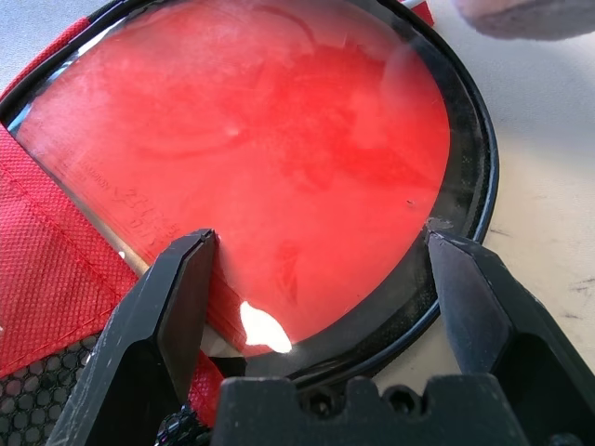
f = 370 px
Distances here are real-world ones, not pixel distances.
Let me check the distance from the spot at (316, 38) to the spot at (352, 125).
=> around 0.046 m
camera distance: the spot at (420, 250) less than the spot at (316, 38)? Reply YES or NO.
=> YES
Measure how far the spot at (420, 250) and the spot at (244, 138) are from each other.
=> around 0.072 m
